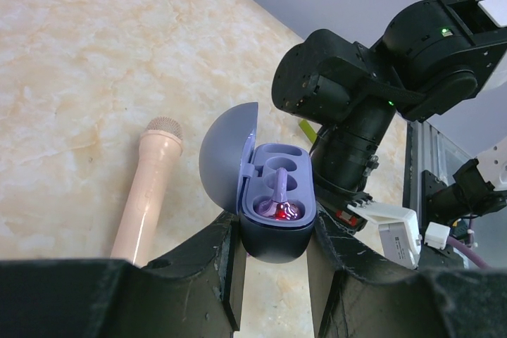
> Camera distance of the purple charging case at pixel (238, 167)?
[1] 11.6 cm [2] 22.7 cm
1
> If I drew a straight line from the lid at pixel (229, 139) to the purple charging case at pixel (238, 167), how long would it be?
1.4 cm
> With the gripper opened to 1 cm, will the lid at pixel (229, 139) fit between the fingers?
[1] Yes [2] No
2
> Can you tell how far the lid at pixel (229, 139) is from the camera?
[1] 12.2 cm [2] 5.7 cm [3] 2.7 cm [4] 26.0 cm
1
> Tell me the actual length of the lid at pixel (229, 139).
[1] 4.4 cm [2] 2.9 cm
1
